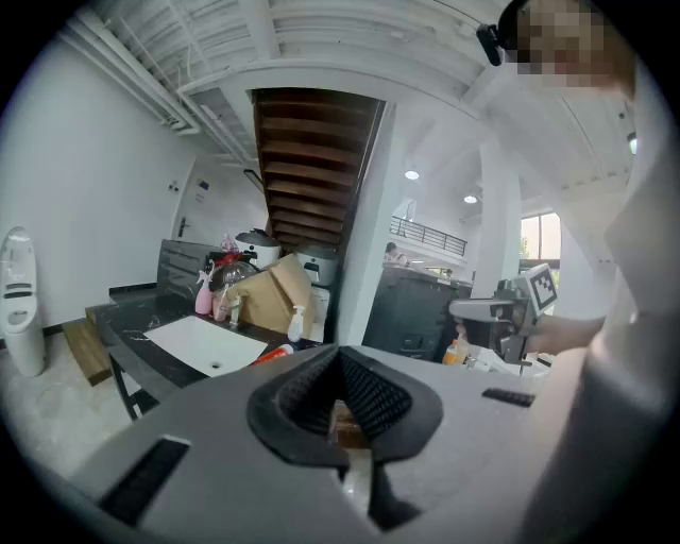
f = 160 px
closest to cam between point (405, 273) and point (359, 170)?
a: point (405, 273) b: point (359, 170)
a

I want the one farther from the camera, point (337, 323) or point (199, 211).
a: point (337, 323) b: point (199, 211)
b

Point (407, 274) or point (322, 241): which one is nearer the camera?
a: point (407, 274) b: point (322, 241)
a

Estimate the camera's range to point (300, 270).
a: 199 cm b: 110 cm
b

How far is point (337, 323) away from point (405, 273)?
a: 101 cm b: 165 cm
a

